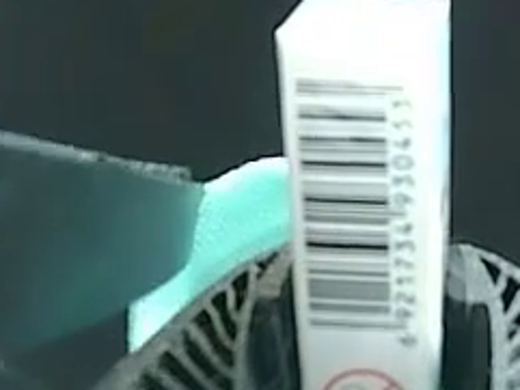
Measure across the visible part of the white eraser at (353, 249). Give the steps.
True size ≈ 1.7 cm
Endpoints: (294, 249), (445, 249)
Apparent size = 445 - 294 = 151 px
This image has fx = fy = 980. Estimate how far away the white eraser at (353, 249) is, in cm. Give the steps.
Depth = focal length · true size / apparent size = 980 · 1.7 / 151 = 11.0 cm
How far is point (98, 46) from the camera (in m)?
0.521
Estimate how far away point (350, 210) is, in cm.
11.1
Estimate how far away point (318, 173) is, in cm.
11.0
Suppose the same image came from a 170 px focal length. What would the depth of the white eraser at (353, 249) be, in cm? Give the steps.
Depth = focal length · true size / apparent size = 170 · 1.7 / 151 = 1.9 cm
